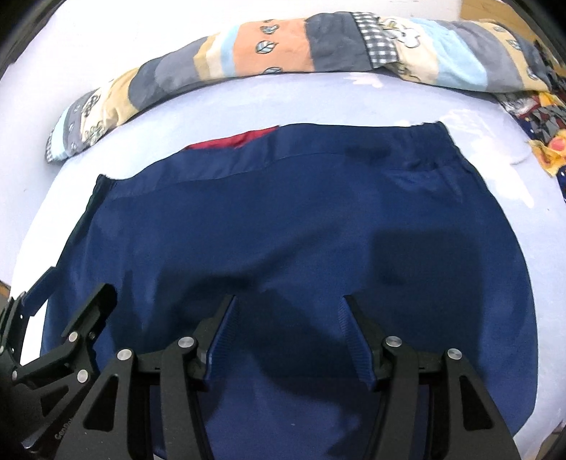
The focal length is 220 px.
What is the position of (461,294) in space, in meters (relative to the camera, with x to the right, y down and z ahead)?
(0.134, 0.047, 0.121)

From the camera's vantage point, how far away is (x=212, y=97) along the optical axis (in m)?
0.399

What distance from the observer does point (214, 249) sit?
0.553 ft

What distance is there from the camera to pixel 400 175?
7.38 inches

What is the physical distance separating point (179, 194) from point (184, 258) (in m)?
0.073

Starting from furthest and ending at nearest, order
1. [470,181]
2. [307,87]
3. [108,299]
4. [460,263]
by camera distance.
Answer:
[307,87], [470,181], [460,263], [108,299]

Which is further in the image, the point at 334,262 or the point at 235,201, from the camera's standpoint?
the point at 235,201

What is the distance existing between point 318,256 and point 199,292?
0.307 feet

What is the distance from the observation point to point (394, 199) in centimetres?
17.7

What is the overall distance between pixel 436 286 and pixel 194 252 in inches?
7.56

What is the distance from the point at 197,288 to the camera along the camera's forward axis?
157 millimetres

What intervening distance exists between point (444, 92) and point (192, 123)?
0.514m

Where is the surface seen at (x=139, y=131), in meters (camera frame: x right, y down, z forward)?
(-0.340, -0.240, 0.409)

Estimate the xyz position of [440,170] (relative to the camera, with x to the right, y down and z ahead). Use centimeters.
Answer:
(15.8, -6.3, 17.5)

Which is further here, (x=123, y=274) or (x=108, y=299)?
(x=123, y=274)

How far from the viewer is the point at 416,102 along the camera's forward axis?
0.936 ft

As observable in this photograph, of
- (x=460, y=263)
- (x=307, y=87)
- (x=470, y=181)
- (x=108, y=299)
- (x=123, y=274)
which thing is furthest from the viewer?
(x=307, y=87)

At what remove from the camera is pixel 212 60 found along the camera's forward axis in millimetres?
369

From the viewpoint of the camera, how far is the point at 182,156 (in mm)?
237

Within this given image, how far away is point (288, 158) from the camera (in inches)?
7.33

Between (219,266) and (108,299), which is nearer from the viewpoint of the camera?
(108,299)

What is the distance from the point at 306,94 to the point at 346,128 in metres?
0.187

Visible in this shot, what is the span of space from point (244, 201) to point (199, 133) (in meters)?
0.225
